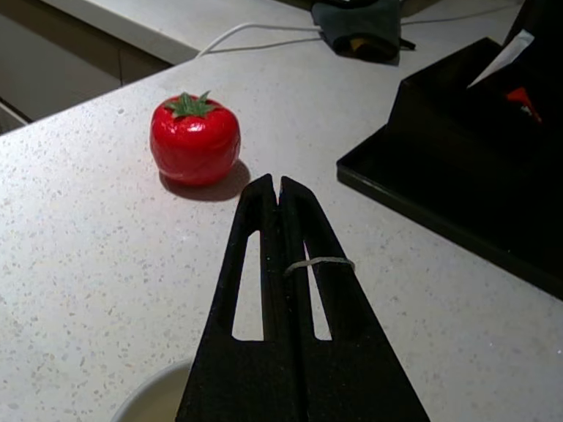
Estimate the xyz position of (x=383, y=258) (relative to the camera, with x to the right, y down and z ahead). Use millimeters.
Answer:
(76, 36, 372)

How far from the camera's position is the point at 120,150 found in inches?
17.04

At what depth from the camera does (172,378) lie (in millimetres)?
178

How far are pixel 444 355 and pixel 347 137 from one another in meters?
0.248

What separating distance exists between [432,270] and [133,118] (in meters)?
0.315

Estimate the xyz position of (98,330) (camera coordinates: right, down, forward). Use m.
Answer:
(-0.116, 0.076, 0.292)

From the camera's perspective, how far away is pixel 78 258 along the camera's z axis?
1.089ft

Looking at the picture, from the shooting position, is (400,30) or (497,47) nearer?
(497,47)

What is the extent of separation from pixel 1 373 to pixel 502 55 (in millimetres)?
493

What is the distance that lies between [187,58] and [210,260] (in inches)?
14.59

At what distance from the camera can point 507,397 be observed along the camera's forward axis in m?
0.298

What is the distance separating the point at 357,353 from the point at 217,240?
29.1 centimetres

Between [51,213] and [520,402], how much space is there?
0.349 meters

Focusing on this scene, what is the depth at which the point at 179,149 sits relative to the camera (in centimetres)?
36.7

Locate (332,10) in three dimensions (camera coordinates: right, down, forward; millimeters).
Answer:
(69, -282, 684)

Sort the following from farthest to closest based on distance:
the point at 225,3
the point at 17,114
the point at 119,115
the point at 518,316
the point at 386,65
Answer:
the point at 17,114 → the point at 225,3 → the point at 386,65 → the point at 119,115 → the point at 518,316

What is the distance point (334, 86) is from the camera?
1.877 ft

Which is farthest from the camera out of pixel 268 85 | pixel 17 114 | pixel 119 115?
pixel 17 114

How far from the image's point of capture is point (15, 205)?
36.4 centimetres

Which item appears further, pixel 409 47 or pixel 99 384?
pixel 409 47

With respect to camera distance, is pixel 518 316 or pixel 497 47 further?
pixel 497 47

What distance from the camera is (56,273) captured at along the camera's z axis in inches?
12.62

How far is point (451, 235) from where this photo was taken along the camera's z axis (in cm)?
39.3
